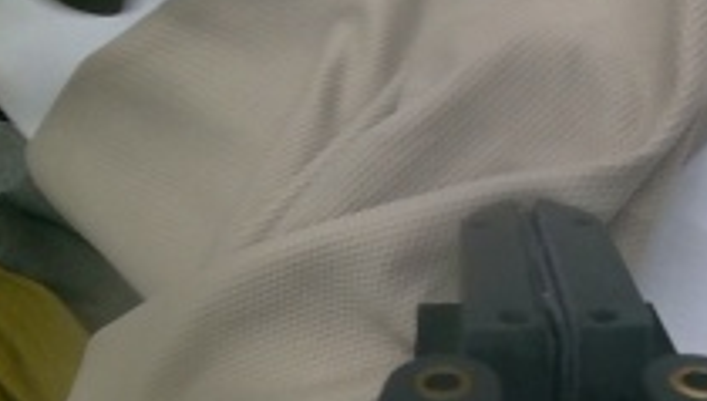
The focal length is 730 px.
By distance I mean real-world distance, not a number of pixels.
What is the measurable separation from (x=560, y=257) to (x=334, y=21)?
88mm

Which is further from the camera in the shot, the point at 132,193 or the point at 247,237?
the point at 132,193

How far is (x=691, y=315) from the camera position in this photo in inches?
4.42

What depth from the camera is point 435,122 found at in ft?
0.373

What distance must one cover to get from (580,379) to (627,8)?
0.223 ft

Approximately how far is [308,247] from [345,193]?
0.014m

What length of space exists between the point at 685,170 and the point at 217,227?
8.3cm

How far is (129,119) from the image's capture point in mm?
166

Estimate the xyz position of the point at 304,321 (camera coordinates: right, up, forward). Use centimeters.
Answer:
(-0.6, -1.7, 10.5)

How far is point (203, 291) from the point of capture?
0.364 feet

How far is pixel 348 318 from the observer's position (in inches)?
4.05

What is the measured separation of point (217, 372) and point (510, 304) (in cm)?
5.0

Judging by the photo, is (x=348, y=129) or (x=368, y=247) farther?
(x=348, y=129)

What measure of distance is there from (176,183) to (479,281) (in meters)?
0.086

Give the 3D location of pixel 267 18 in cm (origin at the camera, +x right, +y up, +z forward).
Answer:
(-1.8, 4.0, 16.6)

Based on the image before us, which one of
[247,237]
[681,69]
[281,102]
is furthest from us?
[281,102]

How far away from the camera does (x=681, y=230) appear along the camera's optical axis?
114 mm

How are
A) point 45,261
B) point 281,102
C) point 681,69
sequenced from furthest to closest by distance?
point 45,261
point 281,102
point 681,69

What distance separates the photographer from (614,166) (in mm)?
97

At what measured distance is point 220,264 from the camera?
11.3 centimetres

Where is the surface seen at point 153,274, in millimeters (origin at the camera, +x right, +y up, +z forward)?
(-37, -14, 145)

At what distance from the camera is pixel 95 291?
294 millimetres

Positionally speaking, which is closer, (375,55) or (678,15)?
(678,15)
